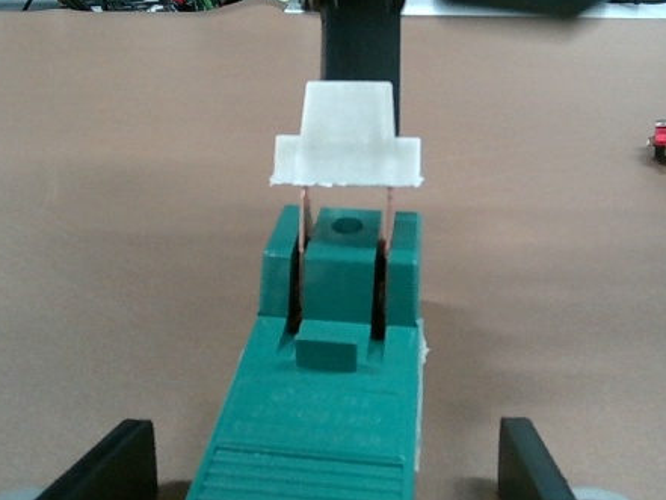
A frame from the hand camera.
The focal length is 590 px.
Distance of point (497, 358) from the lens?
about 0.187 m
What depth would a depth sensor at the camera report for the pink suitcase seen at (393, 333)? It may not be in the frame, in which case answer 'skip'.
skip
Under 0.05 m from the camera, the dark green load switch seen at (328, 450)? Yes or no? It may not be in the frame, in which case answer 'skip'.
no
